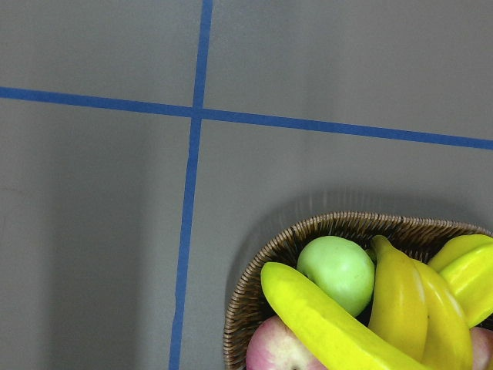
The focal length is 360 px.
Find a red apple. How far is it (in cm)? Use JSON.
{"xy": [273, 349], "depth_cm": 28.4}
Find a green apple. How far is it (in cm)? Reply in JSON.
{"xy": [340, 271], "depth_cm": 29.5}
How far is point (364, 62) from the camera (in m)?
0.365
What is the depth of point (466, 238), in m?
0.323
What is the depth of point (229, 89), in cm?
35.1
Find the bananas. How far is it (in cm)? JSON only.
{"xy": [333, 324], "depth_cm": 25.8}
